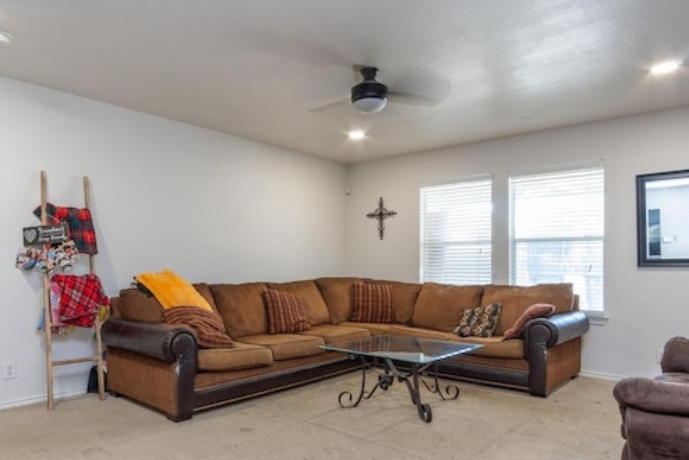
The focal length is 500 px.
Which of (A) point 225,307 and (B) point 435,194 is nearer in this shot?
(A) point 225,307

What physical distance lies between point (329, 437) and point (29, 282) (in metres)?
2.50

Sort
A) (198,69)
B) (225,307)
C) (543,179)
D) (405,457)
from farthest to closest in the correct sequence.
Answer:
(543,179), (225,307), (198,69), (405,457)

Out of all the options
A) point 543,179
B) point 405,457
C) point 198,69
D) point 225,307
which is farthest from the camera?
point 543,179

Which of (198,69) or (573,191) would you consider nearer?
(198,69)

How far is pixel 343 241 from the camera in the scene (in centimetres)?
663

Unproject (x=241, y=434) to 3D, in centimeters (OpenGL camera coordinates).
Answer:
(-64, -127, -299)

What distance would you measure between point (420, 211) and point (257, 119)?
2.33 m

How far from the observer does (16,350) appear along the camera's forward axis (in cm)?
349

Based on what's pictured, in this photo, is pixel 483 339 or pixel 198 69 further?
pixel 483 339

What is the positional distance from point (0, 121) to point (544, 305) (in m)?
4.41

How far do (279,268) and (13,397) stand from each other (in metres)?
2.87

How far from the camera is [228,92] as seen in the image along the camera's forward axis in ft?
12.7

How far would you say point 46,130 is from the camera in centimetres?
375

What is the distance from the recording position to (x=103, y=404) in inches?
140

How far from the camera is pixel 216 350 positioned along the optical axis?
11.4ft

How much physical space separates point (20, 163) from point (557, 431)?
13.7 ft

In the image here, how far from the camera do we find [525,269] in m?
5.22

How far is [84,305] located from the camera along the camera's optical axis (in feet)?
12.0

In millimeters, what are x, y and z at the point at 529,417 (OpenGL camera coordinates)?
(1267, -1296, -3446)

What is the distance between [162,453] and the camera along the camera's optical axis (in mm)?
2652

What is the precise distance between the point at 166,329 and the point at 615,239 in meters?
3.98

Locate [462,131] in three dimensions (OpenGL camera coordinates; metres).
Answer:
(1.17, 0.98, -5.14)
